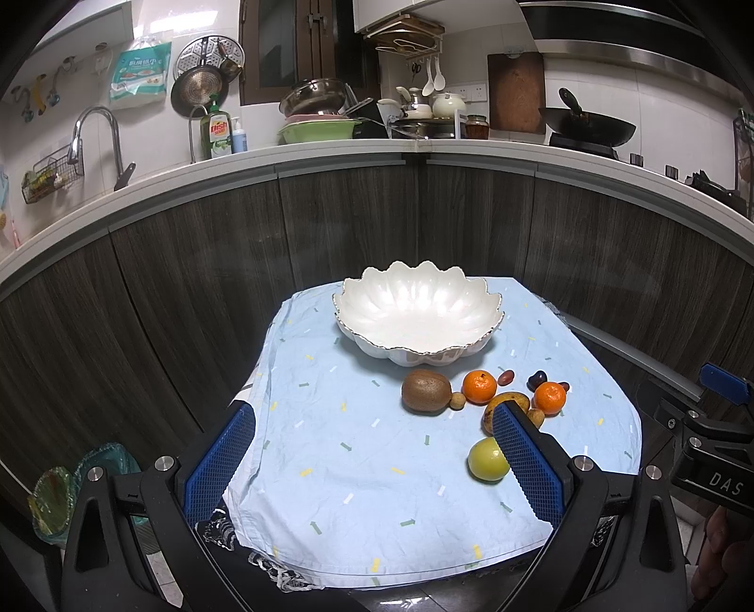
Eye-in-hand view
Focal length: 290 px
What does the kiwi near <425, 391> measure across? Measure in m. 0.061
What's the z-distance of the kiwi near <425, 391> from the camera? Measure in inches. 13.0
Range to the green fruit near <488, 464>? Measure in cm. 24.2
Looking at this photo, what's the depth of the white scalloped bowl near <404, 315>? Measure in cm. 53.8
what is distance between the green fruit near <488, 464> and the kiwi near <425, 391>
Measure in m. 0.117
